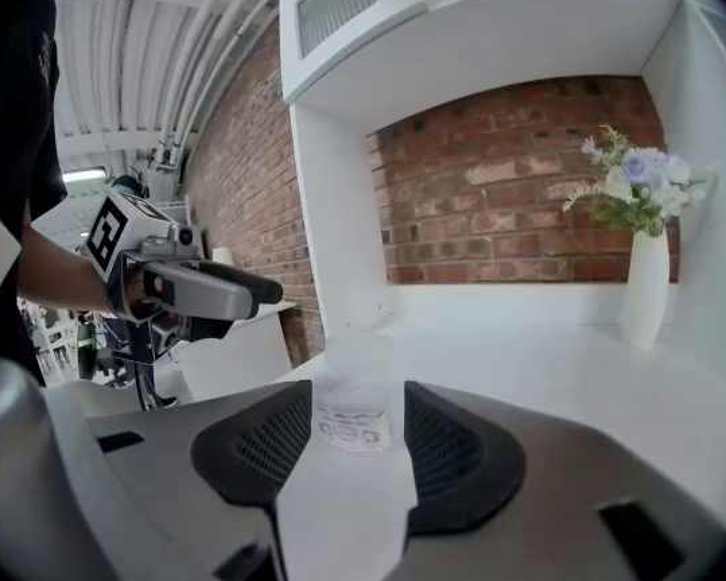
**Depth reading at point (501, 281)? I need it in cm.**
Roughly 45.1 cm

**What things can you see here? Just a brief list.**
Grippers, clear container, vase of flowers, white furniture, brick wall, person

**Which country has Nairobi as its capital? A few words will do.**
Kenya, in East Africa

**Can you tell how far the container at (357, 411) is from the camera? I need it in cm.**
Roughly 15.9 cm

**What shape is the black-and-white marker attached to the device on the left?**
It is a flat square with a blocky pattern on it.

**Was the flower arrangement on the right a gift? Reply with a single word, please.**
Unknown

